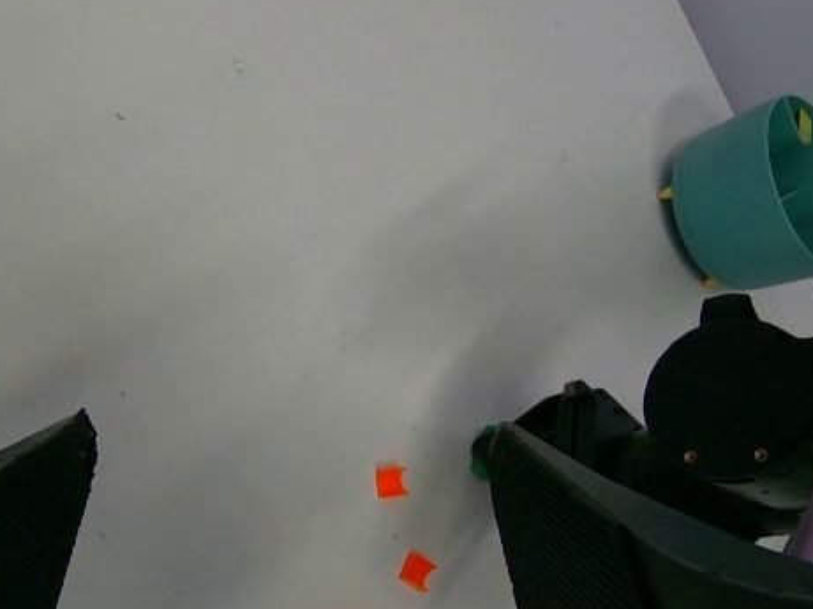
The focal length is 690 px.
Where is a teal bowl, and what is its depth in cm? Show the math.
Pixel: (768, 191)
Endpoints: (742, 113), (799, 279)
Size in the image = sqrt((799 - 742)^2 + (279 - 113)^2) = 176 px
True size ≈ 13.8 cm
Depth = focal length * true size / size in the image = 690 * 13.8 / 176 = 54.1 cm
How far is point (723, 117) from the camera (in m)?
0.687
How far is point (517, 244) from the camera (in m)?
0.489
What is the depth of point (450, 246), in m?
0.454
